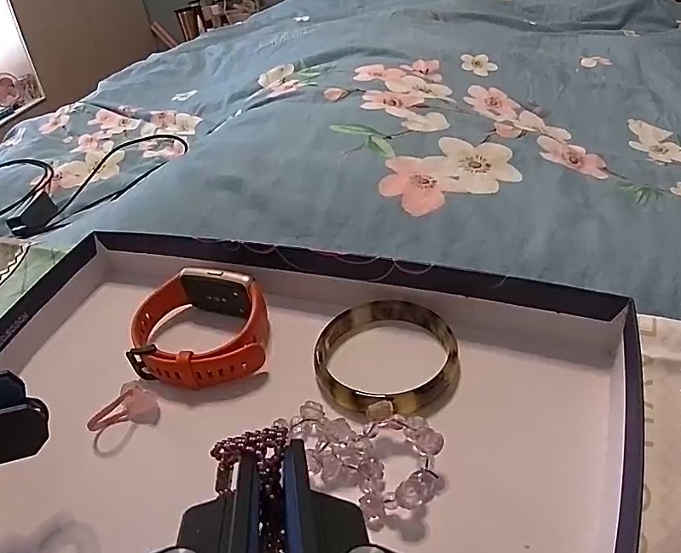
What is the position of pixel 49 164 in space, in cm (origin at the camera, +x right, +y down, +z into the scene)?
(-48.0, -20.2, 77.0)

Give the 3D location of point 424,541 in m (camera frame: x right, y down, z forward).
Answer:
(0.031, 0.088, 0.159)

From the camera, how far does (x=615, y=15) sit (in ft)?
3.942

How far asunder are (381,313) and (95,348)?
152 millimetres

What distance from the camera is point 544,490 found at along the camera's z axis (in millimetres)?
168

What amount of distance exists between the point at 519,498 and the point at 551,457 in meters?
0.022

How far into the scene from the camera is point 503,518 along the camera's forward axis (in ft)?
0.530

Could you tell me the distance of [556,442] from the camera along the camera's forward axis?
0.599 feet

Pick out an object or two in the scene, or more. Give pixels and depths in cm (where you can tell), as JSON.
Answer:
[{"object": "pink ring", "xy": [123, 411]}, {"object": "watch", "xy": [201, 331], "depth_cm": 25.6}, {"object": "tray", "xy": [517, 510], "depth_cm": 16.3}, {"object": "purple bead bracelet", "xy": [254, 452]}]

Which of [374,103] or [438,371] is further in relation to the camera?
[374,103]

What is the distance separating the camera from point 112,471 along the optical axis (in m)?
0.193

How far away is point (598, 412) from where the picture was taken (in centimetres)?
19.0

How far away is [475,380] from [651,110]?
71.5cm

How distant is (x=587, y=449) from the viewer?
17.8cm

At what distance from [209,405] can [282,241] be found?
0.256 m

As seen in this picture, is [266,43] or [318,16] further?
[318,16]

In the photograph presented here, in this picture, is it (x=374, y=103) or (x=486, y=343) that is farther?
(x=374, y=103)

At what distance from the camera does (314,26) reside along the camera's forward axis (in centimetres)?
100.5
